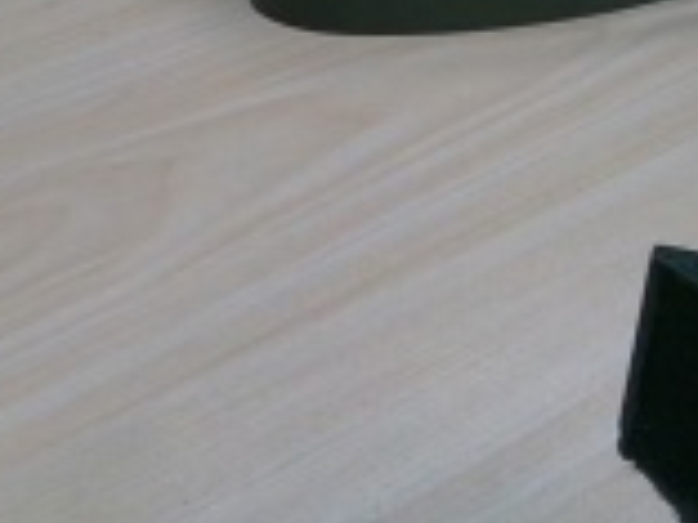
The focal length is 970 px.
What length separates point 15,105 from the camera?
26.4 cm

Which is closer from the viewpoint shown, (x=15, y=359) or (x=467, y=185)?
(x=15, y=359)

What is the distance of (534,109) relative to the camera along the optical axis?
0.877ft

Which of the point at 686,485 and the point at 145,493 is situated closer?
the point at 686,485

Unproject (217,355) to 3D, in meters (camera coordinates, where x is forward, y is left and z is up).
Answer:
(0.205, 0.028, -0.020)

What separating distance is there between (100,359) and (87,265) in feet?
0.093

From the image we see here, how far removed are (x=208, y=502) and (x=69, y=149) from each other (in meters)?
0.112

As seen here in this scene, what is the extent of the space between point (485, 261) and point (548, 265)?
0.044ft

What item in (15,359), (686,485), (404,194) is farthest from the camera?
(404,194)

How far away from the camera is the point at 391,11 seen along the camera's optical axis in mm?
286

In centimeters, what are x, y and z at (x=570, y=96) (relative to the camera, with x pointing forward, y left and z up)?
(27.2, -5.7, 4.4)

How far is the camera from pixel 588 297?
22.1cm

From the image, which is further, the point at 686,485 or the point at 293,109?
the point at 293,109

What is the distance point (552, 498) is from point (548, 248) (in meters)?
0.065

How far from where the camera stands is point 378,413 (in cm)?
19.7

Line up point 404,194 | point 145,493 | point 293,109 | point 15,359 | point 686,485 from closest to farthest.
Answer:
point 686,485 → point 145,493 → point 15,359 → point 404,194 → point 293,109

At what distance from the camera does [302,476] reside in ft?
0.609

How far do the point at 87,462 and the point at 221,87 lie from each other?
0.125 metres

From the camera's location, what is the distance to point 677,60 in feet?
0.935

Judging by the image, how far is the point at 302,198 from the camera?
0.787 ft

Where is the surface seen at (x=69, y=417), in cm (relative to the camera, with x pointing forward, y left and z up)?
(19.2, 5.7, -3.2)

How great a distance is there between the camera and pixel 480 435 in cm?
19.5

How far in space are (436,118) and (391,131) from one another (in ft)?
0.043
